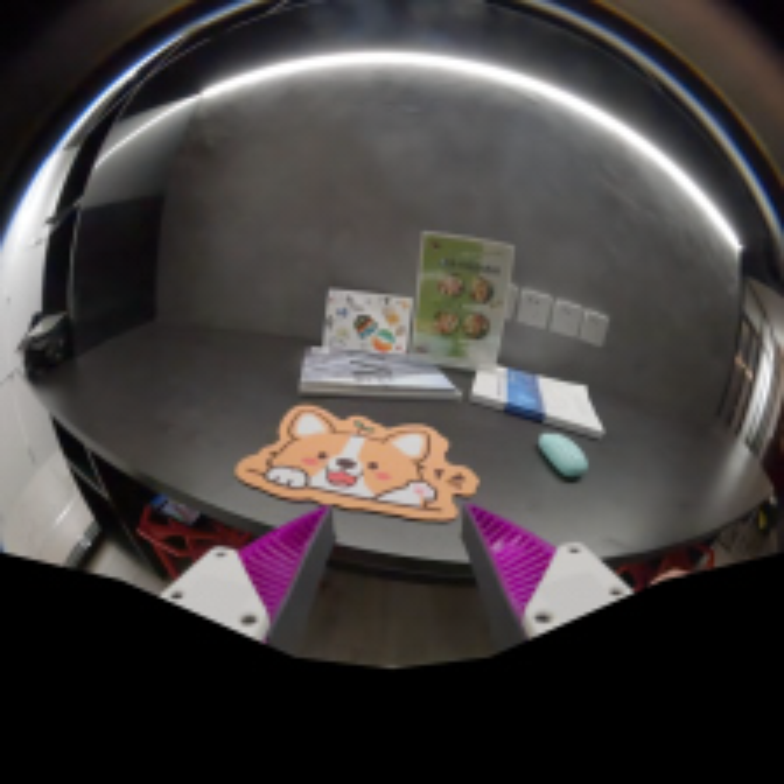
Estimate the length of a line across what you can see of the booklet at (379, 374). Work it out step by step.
True size ≈ 30.5 cm
Edges: (303, 370), (450, 378)
Apparent size = sqrt((450 - 303)^2 + (378 - 370)^2) = 147 px
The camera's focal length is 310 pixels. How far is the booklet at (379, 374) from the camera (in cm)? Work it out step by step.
Depth = focal length * true size / apparent size = 310 * 30.5 / 147 = 64.3 cm
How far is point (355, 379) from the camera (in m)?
0.573
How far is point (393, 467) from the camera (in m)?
0.368
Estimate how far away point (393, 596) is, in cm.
114.4
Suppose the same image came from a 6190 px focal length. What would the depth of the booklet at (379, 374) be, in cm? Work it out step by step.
Depth = focal length * true size / apparent size = 6190 * 30.5 / 147 = 1284.3 cm
